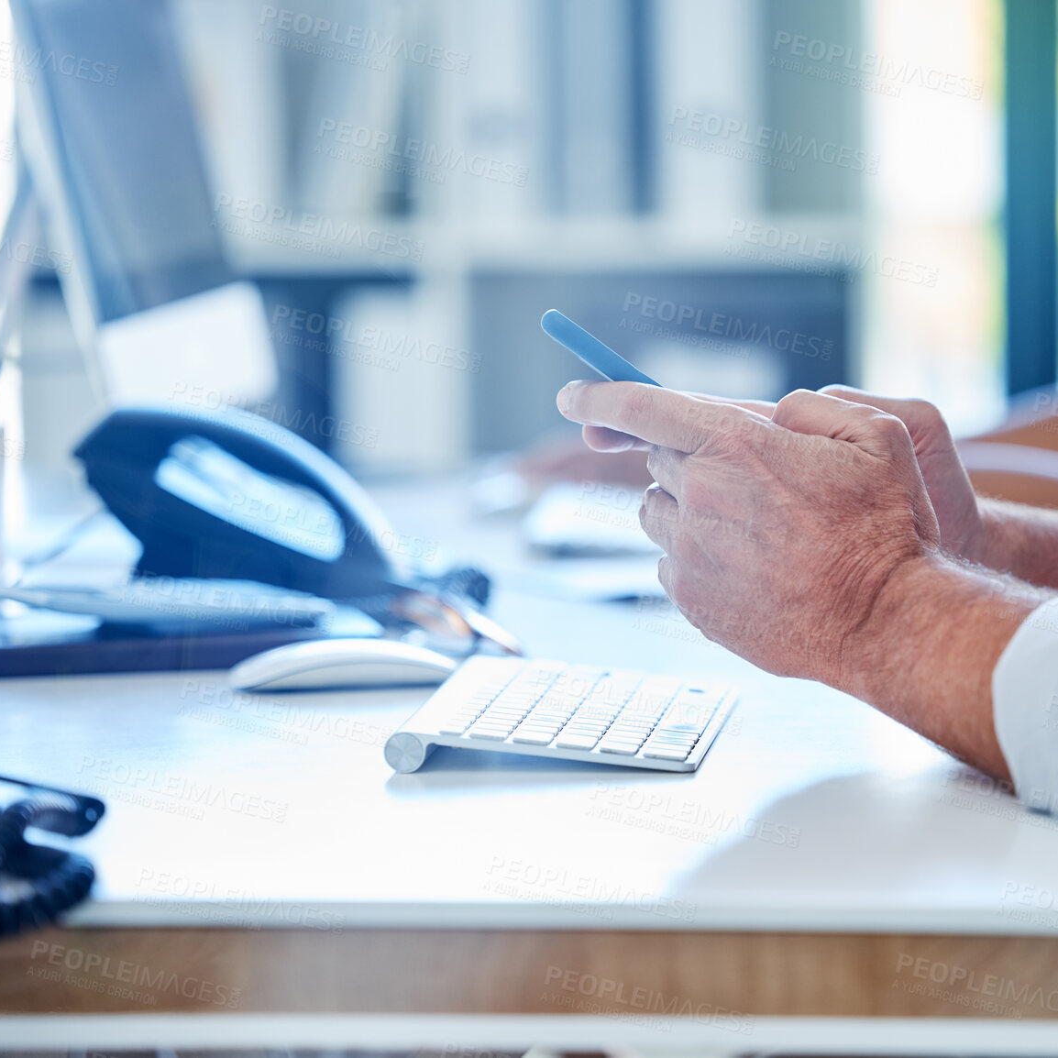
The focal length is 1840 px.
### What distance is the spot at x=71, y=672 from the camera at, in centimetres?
Roughly 85 cm

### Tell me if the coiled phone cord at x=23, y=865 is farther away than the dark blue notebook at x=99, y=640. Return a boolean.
False

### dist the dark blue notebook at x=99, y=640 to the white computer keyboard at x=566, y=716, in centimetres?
Roughly 26 cm

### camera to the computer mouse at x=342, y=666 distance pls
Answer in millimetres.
Roughly 816 mm

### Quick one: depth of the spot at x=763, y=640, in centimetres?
Roughly 71 cm

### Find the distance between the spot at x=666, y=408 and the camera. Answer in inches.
Roughly 28 in

